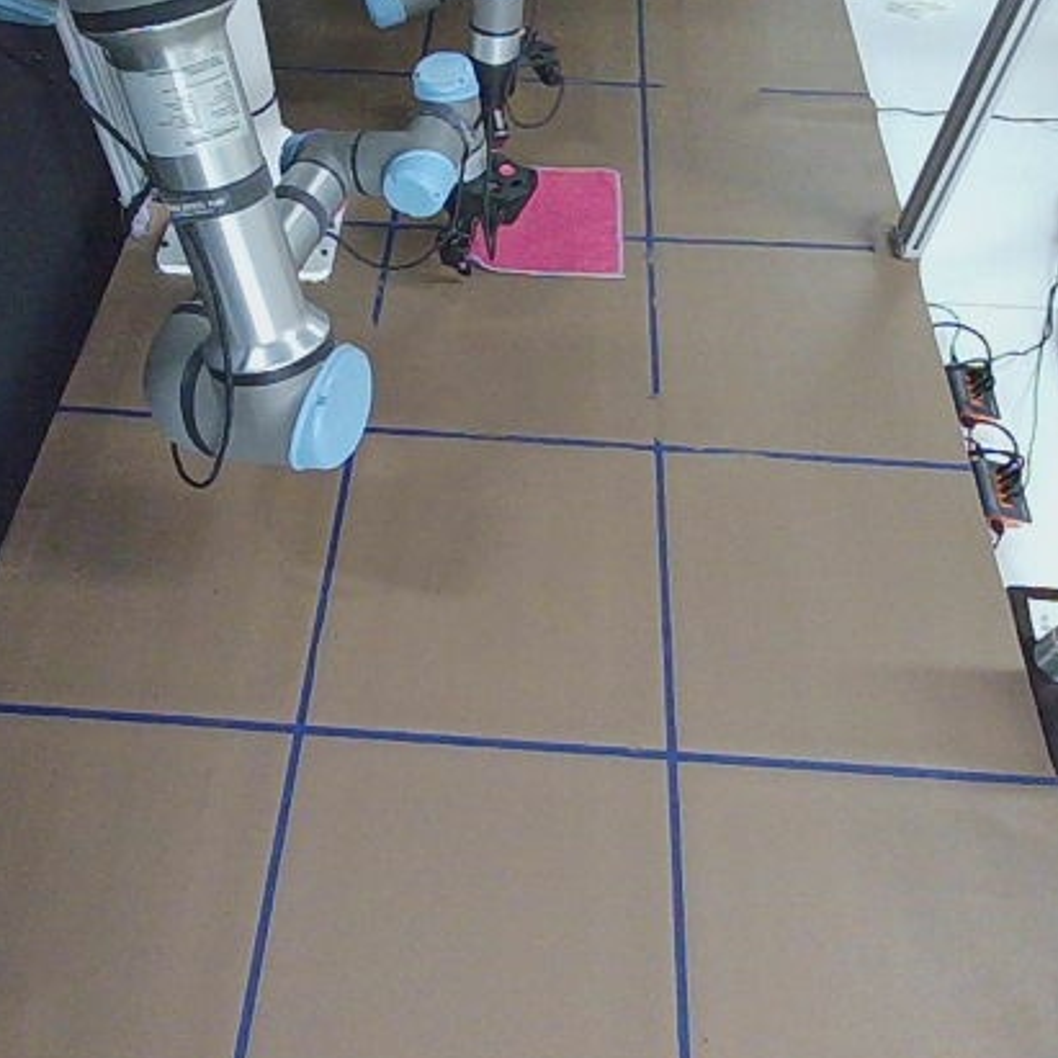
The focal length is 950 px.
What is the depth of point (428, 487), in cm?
120.1
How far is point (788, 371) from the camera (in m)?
1.314
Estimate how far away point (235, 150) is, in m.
0.717
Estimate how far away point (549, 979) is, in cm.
88.8
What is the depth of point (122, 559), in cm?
114.4
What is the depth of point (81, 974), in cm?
88.9
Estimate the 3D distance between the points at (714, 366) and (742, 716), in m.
0.503
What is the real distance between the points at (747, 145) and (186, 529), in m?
1.112
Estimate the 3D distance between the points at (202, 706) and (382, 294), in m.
0.650
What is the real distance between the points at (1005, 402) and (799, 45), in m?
0.805
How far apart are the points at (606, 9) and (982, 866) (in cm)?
159.5
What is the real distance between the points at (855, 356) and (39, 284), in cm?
118.2
